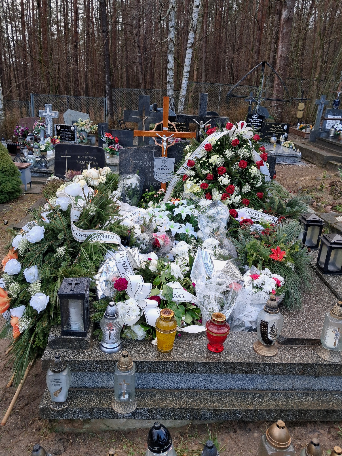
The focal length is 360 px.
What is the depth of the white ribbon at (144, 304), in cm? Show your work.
Edge pixels: (130, 275), (132, 324)
Physical size ≈ 25.2 cm
Size in the image = √((132 − 130)² + (324 − 275)²) = 49 px
Distance from the camera = focal length × physical size / size in the image = 360 × 25.2 / 49 = 185.1 cm
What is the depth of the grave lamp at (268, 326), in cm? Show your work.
Edge pixels: (274, 295), (263, 356)
Physical size ≈ 29.6 cm
Size in the image = √((274 − 263)² + (356 − 295)²) = 62 px
Distance from the camera = focal length × physical size / size in the image = 360 × 29.6 / 62 = 171.9 cm
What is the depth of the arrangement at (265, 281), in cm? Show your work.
Edge pixels: (252, 281), (284, 281)
Physical size ≈ 17.6 cm
Size in the image = 284 − 252 = 32 px
Distance from the camera = focal length × physical size / size in the image = 360 × 17.6 / 32 = 198.0 cm
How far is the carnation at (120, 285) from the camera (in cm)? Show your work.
Edge pixels: (113, 284), (127, 284)
Physical size ≈ 7.1 cm
Size in the image = 127 − 113 = 14 px
Distance from the camera = focal length × physical size / size in the image = 360 × 7.1 / 14 = 182.6 cm
